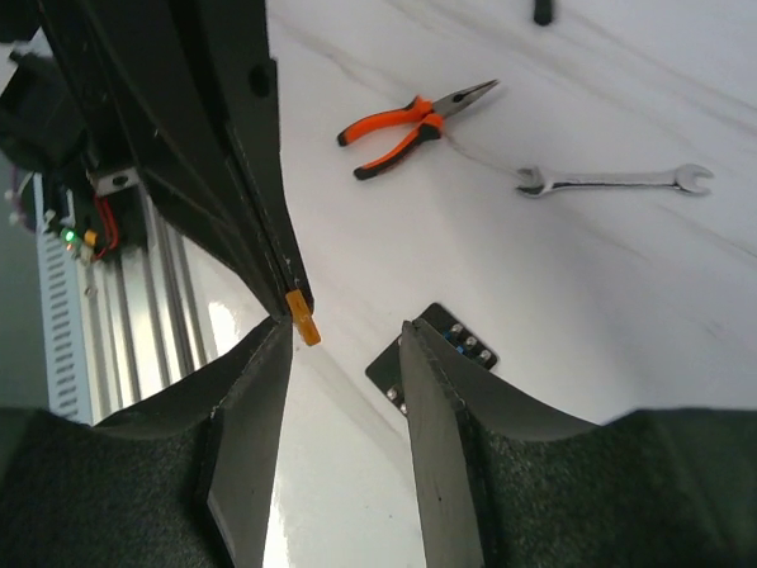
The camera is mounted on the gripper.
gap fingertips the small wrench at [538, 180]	346 mm
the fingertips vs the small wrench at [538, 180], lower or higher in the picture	lower
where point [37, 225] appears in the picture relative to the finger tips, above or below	above
